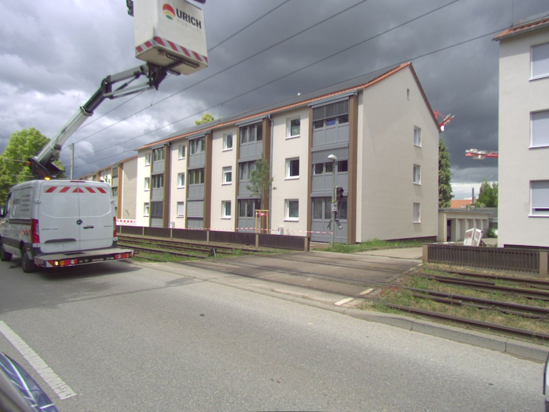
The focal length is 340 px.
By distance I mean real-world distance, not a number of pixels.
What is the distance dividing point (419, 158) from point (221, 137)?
15.2 meters

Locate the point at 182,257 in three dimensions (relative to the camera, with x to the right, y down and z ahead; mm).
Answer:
(-3430, 1875, 12956)

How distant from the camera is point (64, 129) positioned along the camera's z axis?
9613 mm

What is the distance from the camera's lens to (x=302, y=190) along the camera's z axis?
70.1 feet

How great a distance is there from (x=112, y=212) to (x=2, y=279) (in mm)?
2702

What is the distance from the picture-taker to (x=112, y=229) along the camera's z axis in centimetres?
958

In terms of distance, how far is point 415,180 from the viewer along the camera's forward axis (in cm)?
2405

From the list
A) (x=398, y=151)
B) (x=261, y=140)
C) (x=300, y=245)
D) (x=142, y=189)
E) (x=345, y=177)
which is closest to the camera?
(x=300, y=245)

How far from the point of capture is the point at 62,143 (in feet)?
33.5

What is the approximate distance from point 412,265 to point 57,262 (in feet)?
29.7

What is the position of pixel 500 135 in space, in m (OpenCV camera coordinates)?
(9.35, -2.84, 13.71)

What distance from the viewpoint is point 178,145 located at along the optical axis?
32.7 m

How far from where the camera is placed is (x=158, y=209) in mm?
34074

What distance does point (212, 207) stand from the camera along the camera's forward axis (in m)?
28.3

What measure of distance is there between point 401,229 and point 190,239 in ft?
43.0

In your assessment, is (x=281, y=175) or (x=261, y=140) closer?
(x=281, y=175)

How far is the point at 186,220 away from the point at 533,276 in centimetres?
2605

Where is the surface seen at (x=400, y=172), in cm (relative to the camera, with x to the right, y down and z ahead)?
(816, -212, 2170)

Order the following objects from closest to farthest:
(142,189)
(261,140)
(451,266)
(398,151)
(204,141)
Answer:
(451,266)
(398,151)
(261,140)
(204,141)
(142,189)

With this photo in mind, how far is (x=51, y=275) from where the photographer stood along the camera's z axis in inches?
320

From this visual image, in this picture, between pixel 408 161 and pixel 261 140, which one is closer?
pixel 408 161

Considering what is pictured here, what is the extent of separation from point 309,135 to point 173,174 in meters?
17.2

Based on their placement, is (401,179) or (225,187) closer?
(401,179)
